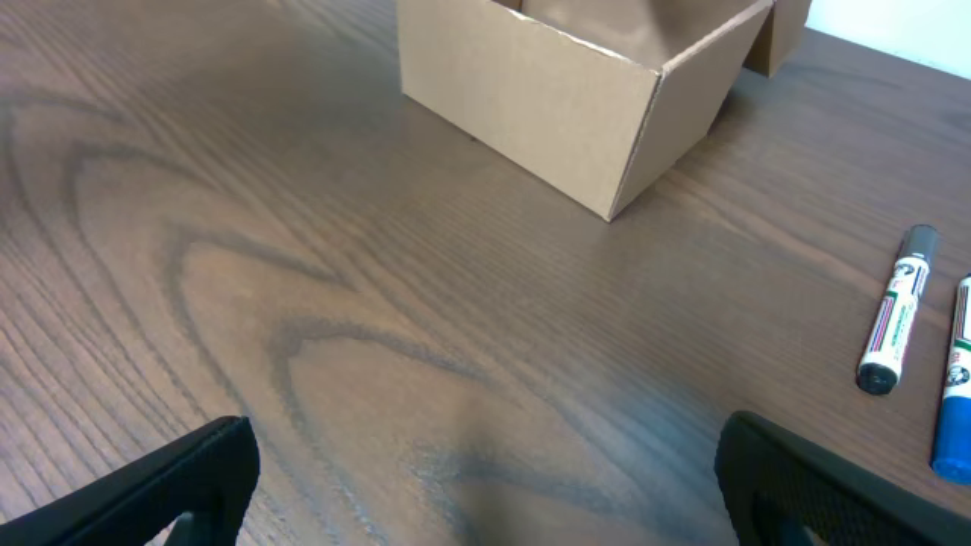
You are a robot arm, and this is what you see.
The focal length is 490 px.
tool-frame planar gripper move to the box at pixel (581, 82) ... right by 0.05 metres and up by 0.05 metres
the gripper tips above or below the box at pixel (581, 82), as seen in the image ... below
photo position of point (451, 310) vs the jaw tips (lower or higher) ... higher
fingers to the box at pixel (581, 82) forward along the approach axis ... 0.21 metres
